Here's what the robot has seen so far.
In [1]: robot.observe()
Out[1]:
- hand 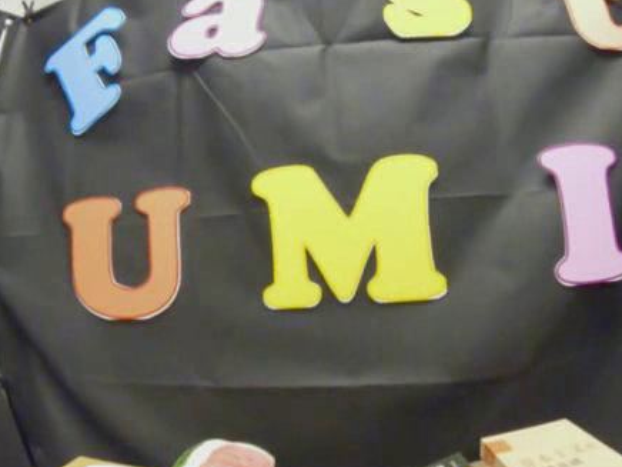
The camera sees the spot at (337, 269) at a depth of 85.6 centimetres.
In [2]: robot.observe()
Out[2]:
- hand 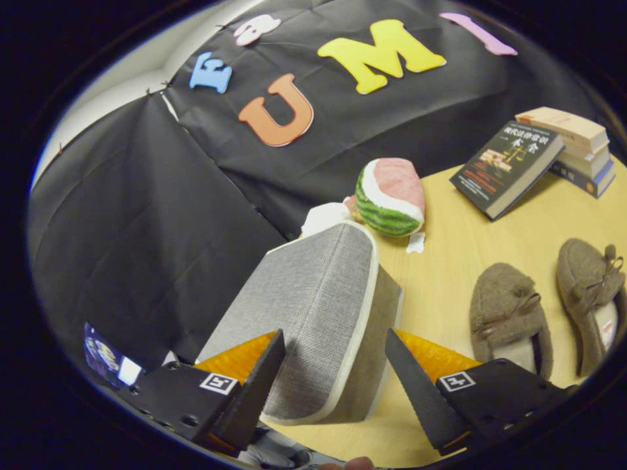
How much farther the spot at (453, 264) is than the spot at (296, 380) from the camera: 16.5 centimetres.
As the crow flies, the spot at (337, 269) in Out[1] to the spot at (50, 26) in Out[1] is 120.4 centimetres.
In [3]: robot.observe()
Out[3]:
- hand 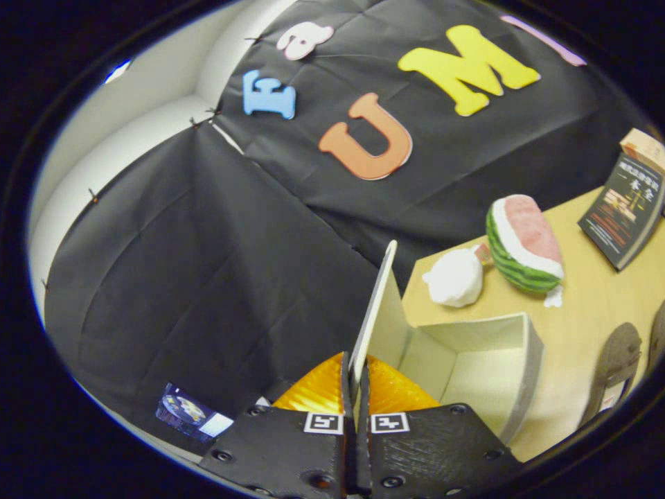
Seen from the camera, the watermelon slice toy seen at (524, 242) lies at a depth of 30.7 centimetres.
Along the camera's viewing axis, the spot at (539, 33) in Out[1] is 82.6 centimetres out.
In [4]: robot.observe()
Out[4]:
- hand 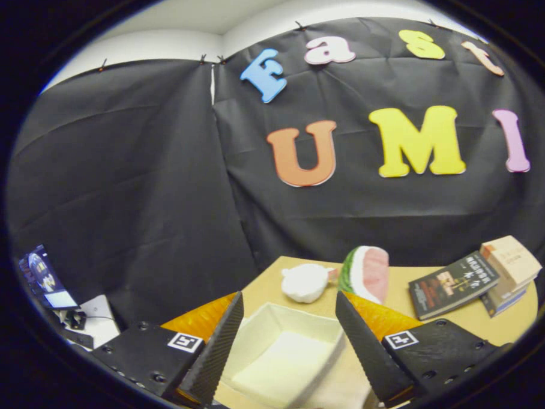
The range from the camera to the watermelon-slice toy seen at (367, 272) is 44.5 centimetres.
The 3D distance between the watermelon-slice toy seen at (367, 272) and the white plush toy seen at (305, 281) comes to 18.4 centimetres.
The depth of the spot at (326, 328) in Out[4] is 30.8 centimetres.
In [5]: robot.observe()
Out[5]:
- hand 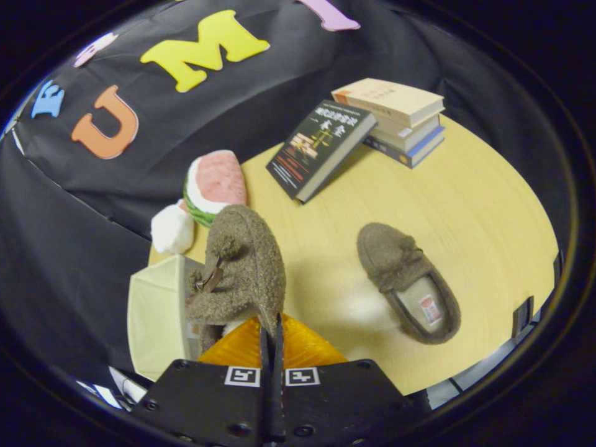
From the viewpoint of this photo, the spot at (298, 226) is 41.5 centimetres away.
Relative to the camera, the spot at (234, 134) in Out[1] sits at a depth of 93.0 centimetres.
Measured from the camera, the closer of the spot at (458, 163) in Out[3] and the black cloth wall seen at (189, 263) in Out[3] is the spot at (458, 163) in Out[3].
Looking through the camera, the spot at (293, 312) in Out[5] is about 32.0 centimetres away.
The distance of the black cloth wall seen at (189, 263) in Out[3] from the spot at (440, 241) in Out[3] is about 101.6 centimetres.
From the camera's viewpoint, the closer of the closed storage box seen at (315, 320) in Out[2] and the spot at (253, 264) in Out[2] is the closed storage box seen at (315, 320) in Out[2].
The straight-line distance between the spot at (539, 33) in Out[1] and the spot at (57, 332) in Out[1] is 134.0 centimetres.
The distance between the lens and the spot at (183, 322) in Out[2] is 75.4 centimetres.
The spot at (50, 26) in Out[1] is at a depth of 108.9 centimetres.
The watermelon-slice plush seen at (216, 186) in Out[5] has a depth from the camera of 42.8 centimetres.
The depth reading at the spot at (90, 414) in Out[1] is 92.4 centimetres.
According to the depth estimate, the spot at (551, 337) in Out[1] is 75.7 centimetres from the camera.
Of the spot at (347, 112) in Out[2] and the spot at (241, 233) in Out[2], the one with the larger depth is the spot at (241, 233) in Out[2].
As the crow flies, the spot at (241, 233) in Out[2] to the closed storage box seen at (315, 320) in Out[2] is 91.8 centimetres.
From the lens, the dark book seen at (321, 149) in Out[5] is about 39.8 centimetres away.
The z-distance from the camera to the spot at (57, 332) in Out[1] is 95.1 centimetres.
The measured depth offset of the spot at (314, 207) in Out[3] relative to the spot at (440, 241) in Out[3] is 20.5 centimetres.
